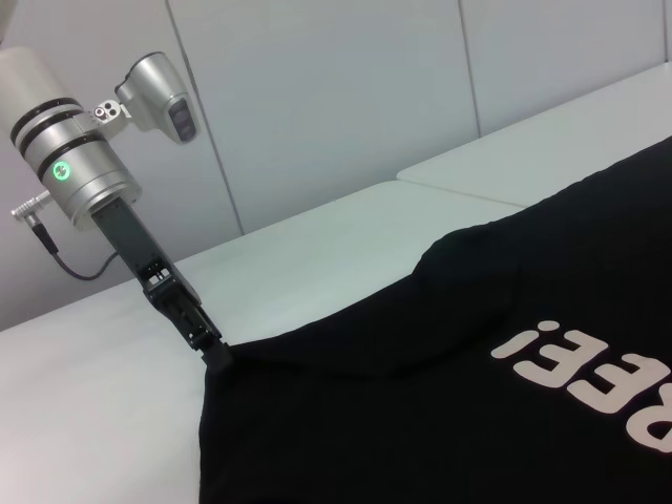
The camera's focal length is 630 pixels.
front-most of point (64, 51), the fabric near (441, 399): fabric near (441, 399)
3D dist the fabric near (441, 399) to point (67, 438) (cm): 27.4
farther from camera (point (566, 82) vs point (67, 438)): point (566, 82)
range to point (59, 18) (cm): 71.9
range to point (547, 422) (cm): 35.2
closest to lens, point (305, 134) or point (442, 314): point (442, 314)
